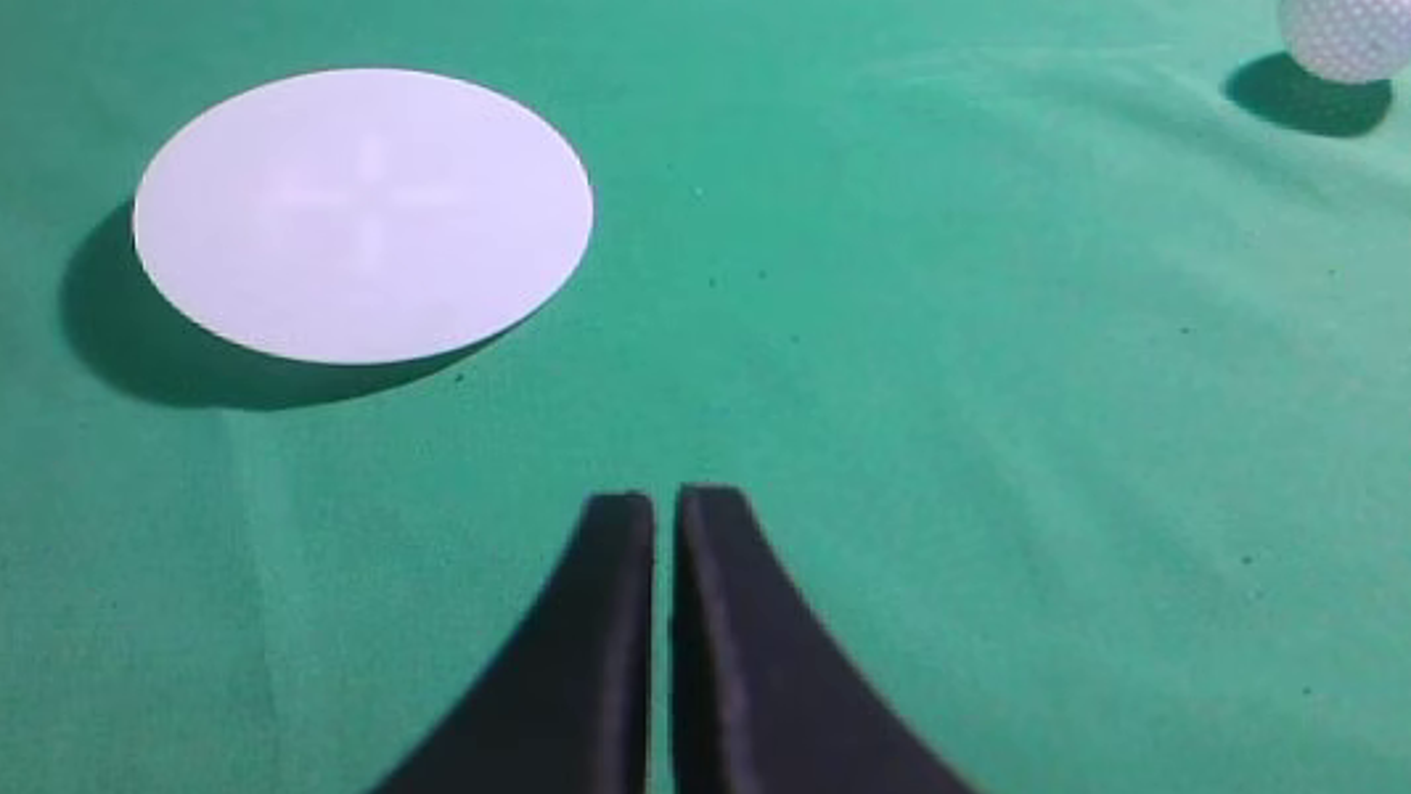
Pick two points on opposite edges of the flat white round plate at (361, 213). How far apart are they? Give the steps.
Real size ≈ 11.9 cm
Edges: (133, 217), (591, 217)
Apparent size = 591 - 133 = 458 px
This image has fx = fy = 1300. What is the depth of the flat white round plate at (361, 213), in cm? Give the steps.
Distance = focal length * real size / apparent size = 1300 * 11.9 / 458 = 33.8 cm
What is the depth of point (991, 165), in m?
0.359
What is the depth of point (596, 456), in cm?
28.8
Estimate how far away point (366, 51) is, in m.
0.422
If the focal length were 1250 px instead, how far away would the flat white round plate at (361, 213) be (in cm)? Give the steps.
Distance = focal length * real size / apparent size = 1250 * 11.9 / 458 = 32.5 cm
